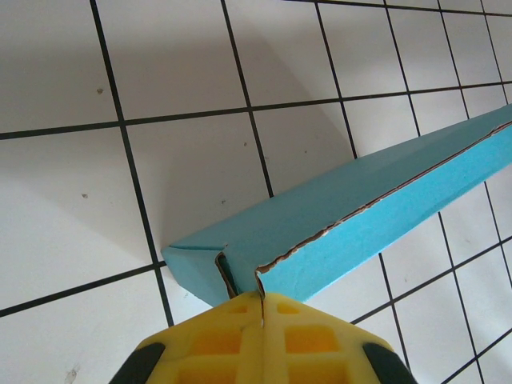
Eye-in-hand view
The approach depth from the fingertips to the paper box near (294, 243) is about 1 cm.
The side of the gripper that the paper box is on is the right.
